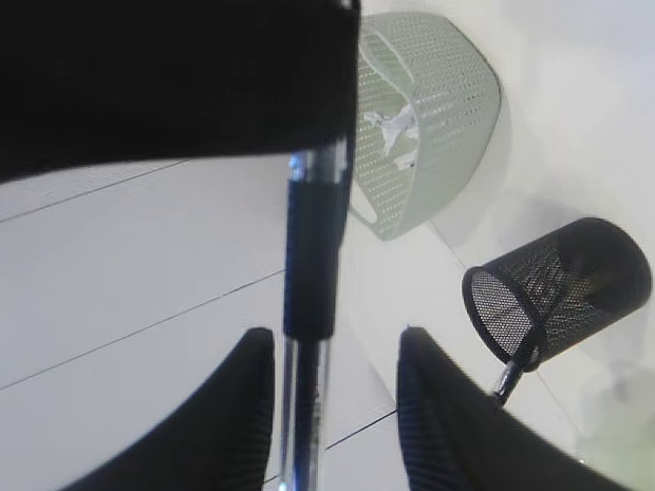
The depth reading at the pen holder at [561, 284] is three hundred fifty-four millimetres.
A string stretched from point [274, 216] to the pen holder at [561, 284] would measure nine hundred seventy-four millimetres.
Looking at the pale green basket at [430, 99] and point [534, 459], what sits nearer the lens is point [534, 459].
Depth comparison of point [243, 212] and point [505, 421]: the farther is point [243, 212].
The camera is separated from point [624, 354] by four hundred twenty millimetres.
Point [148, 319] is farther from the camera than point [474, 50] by six hundred ninety-five millimetres.
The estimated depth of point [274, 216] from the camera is one thousand two hundred seventy-nine millimetres.
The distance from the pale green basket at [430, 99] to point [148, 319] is nine hundred nine millimetres.
